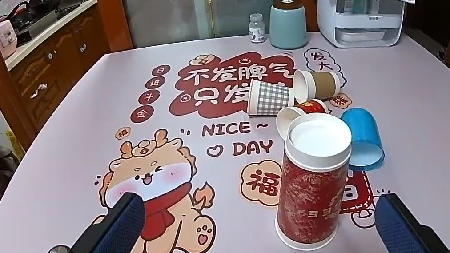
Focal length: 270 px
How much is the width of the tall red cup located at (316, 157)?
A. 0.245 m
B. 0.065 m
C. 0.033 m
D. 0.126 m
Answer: B.
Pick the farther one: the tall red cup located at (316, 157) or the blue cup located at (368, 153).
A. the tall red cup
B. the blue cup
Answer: B.
